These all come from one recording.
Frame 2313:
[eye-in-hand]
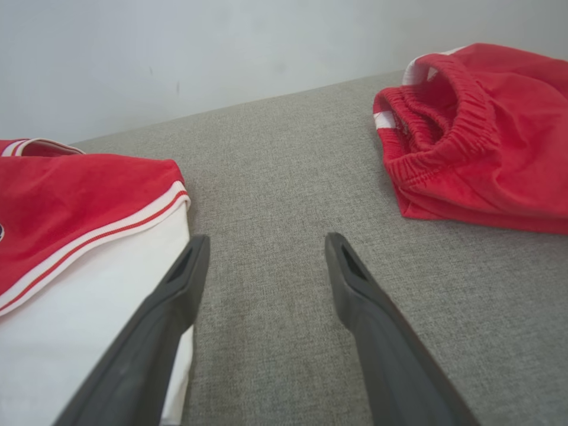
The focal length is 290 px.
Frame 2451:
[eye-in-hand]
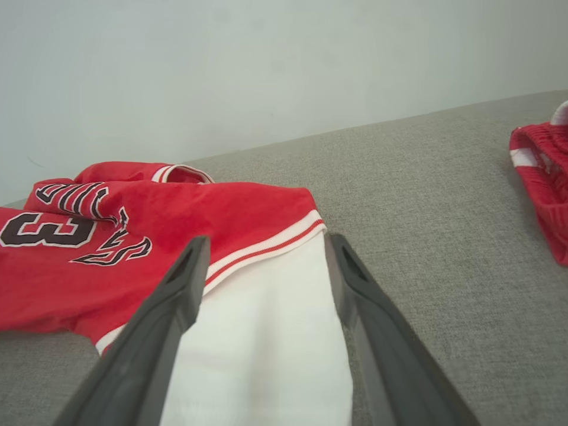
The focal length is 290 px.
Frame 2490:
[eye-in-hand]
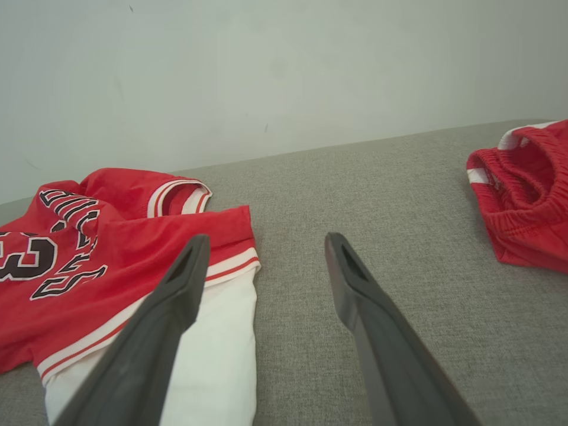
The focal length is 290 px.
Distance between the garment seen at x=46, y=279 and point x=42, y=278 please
roughly 0.8 centimeters
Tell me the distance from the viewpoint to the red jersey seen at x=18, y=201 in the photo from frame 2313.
About 17.1 centimeters from the camera.
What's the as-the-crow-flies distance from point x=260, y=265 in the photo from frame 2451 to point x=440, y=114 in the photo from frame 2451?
27.4 centimeters
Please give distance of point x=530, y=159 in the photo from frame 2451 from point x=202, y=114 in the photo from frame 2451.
About 46.9 centimeters, straight-line.
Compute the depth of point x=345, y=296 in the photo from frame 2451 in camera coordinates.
It's 8.6 centimeters away.
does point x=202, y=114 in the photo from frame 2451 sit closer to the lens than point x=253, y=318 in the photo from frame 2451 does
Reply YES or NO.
NO.
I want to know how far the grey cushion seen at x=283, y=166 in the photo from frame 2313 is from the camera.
It's 21.4 centimeters away.
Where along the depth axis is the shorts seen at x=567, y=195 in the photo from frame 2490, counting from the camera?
Approximately 15.6 centimeters.
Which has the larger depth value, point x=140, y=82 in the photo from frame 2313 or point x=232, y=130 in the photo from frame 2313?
Point x=140, y=82 in the photo from frame 2313, I'd say.
